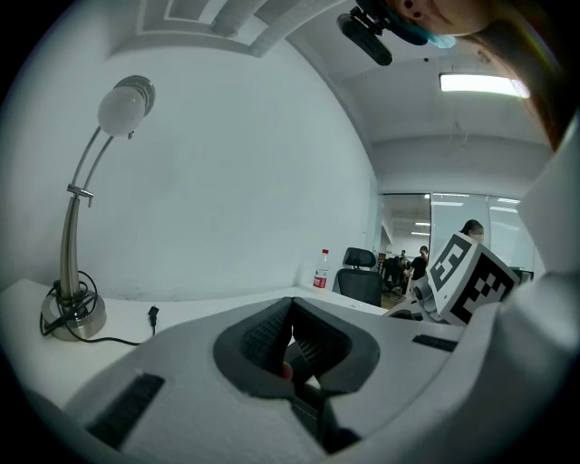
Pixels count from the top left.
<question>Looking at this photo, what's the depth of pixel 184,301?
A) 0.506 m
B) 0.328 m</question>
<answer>B)</answer>
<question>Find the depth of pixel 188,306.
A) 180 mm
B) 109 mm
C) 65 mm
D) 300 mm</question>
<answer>D)</answer>
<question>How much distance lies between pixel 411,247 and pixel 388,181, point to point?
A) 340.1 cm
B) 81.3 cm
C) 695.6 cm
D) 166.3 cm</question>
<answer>A)</answer>
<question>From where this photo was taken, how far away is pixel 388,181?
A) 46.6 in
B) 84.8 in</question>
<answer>B)</answer>
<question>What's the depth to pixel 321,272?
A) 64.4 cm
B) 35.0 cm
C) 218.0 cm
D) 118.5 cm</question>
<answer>A)</answer>
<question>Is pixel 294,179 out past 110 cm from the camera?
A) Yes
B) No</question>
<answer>B)</answer>
